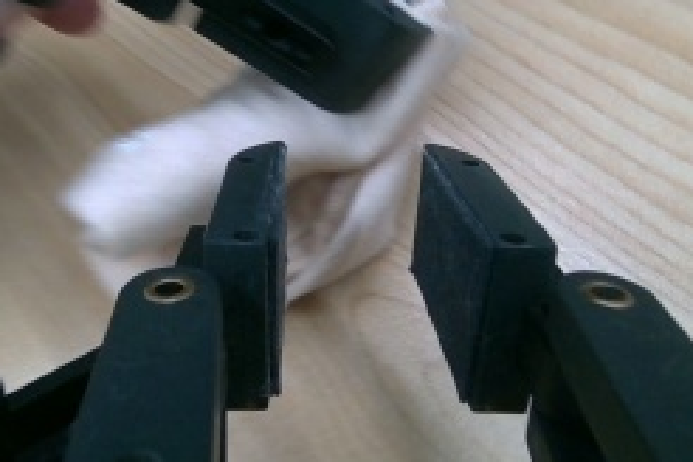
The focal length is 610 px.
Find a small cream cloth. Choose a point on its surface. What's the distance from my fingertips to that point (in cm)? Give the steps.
Where the fingertips would meet: pixel (351, 209), depth ~ 11.2 cm
Small cream cloth: pixel (139, 195), depth ~ 10.5 cm
Forward = object depth - fingertip depth = 10.5 - 11.2 = -0.7 cm
Right of the fingertips ~ -3.7 cm
Down from the fingertips ~ -0.3 cm
Straight-line distance = sqrt(forward**2 + right**2 + down**2) = sqrt((-0.7)**2 + (-3.7)**2 + (-0.3)**2) = 3.8 cm
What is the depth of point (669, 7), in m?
0.176
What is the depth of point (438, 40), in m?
0.119
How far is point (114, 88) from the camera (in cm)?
18.7
